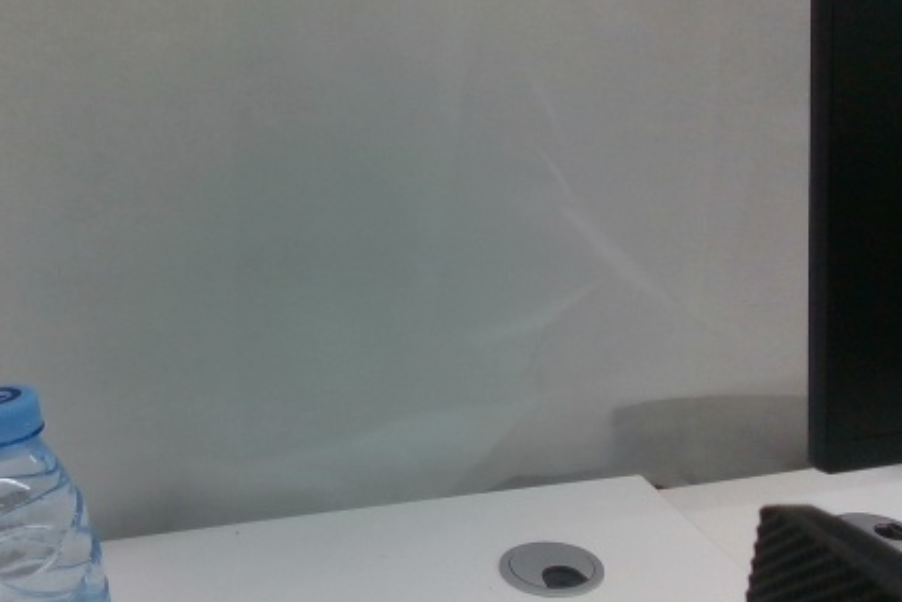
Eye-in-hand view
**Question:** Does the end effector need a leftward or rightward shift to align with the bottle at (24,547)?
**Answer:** The lateral correction needed for the bottle at (24,547) is to the left.

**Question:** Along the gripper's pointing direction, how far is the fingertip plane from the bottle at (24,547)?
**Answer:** The fingertips would draw level with the bottle at (24,547) after a forward move of 19 cm.

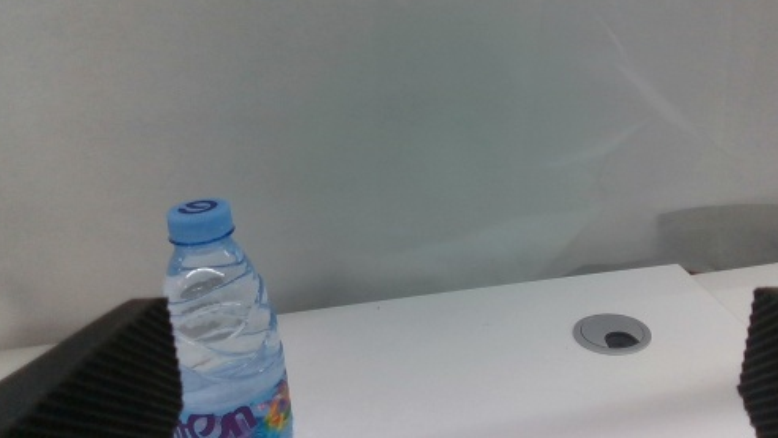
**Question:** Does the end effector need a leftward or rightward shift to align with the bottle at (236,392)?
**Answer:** The lateral correction needed for the bottle at (236,392) is to the left.

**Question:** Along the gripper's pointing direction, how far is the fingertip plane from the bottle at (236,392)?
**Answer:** The fingertips would draw level with the bottle at (236,392) after a forward move of 19 cm.

